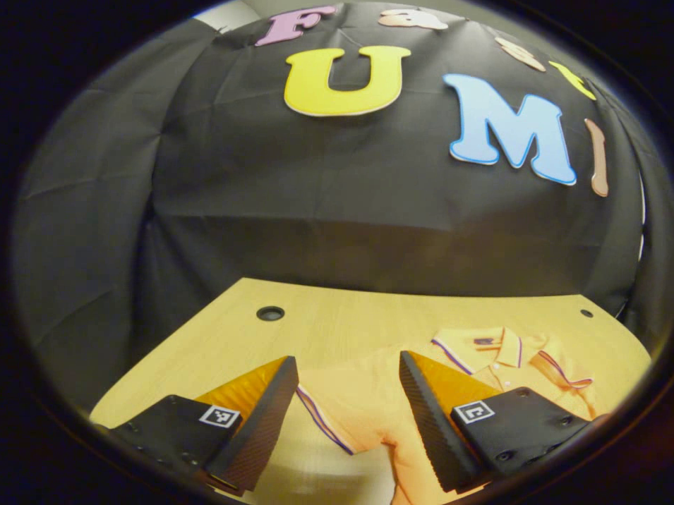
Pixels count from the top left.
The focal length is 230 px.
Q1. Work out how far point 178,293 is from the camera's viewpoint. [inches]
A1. 26.1 inches

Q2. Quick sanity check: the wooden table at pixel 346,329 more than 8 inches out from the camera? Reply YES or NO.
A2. YES

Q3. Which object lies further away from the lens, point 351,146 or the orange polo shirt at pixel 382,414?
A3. point 351,146

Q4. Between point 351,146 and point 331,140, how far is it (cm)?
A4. 5.3 centimetres

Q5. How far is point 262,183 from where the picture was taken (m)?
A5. 0.524 metres

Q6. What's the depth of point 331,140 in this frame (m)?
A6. 0.479 metres

